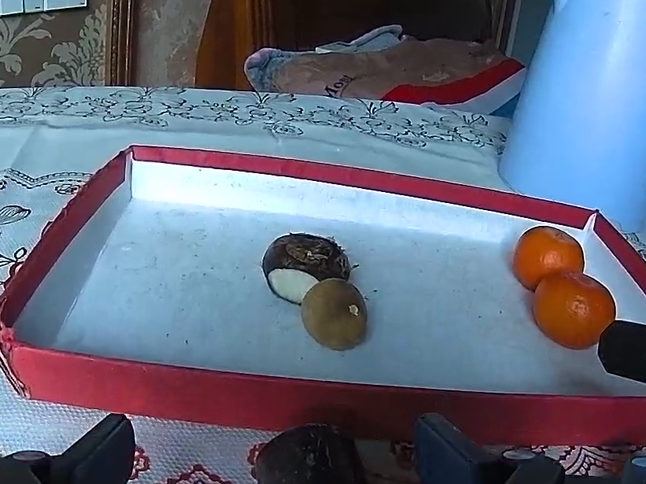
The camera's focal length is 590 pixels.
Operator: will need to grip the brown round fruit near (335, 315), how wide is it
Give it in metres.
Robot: 0.028 metres.
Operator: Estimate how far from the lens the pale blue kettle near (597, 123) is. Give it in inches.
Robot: 16.1 inches.
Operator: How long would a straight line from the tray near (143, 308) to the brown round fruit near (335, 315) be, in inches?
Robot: 3.5 inches.
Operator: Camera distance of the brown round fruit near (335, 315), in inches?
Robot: 9.7 inches.
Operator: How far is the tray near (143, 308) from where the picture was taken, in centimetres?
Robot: 26.6 centimetres.
